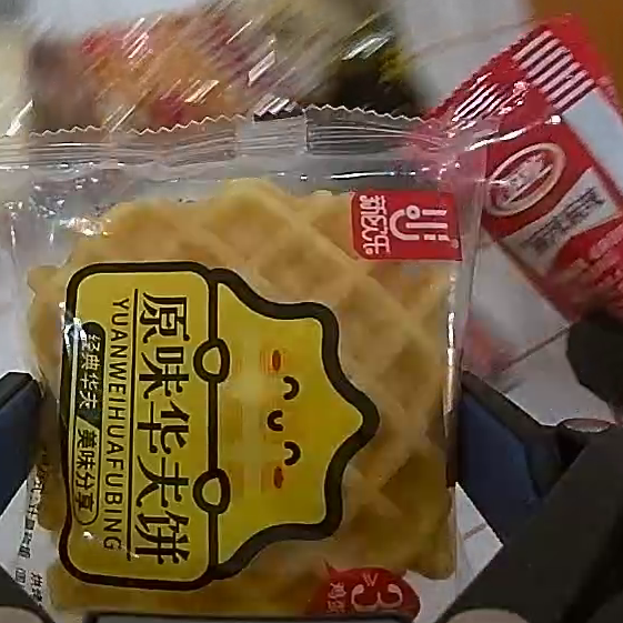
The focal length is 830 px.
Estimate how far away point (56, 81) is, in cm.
30.3
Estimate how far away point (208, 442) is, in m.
0.121
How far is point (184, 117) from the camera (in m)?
0.305
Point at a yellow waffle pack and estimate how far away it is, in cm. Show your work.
Location: (244, 303)
Endpoints: (37, 363), (456, 363)
Size in pixels = 456 - 37 = 419 px
True size ≈ 6.7 cm
Depth = focal length * true size / size in pixels = 830 * 6.7 / 419 = 13.3 cm
